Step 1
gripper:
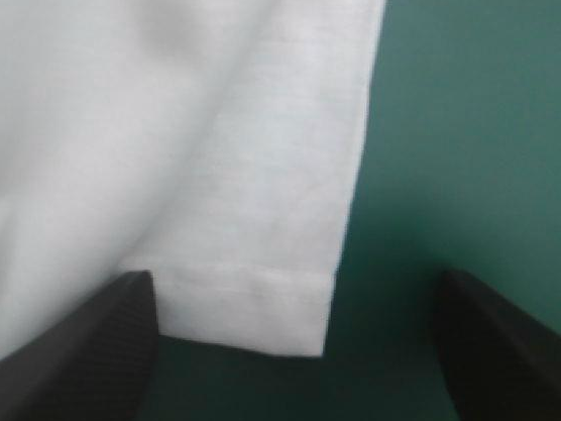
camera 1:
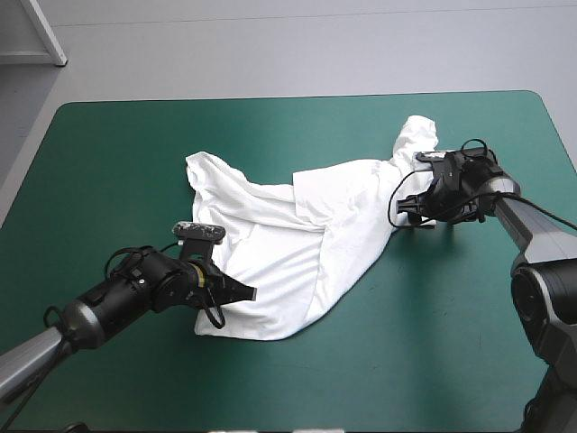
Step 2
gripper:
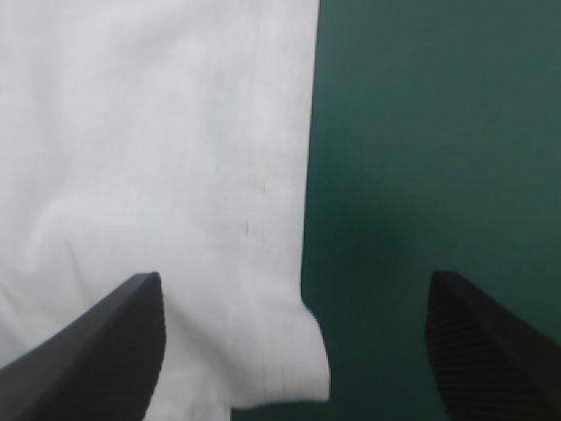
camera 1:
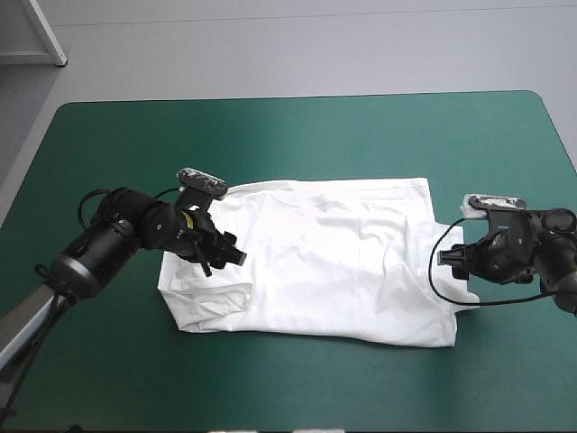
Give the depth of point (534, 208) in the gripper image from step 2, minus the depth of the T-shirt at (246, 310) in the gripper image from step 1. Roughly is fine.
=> 0.05 m.
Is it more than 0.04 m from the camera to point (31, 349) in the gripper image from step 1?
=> Yes.
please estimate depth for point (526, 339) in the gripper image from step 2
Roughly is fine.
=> Approximately 0.09 m.
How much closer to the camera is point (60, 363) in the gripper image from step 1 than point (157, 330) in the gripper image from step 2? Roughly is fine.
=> 0.04 m.
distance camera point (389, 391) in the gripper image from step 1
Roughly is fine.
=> Approximately 0.14 m.
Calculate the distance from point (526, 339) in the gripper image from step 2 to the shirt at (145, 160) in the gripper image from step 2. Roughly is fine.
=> Approximately 0.14 m.
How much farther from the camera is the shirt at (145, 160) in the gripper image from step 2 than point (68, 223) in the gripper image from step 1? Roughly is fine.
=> 0.07 m.
